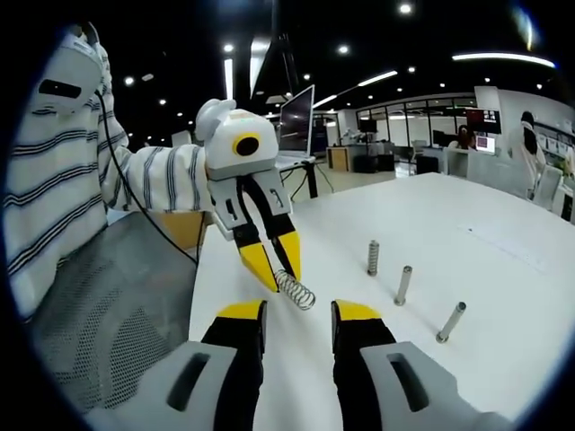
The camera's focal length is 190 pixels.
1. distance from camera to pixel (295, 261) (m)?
about 0.170 m
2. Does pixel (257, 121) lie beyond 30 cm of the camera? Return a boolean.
false
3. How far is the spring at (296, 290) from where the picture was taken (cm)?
about 14.2 cm
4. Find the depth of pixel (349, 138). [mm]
about 5143 mm
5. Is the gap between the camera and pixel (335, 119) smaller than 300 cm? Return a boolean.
false
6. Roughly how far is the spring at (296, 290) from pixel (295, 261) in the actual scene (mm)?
about 33 mm
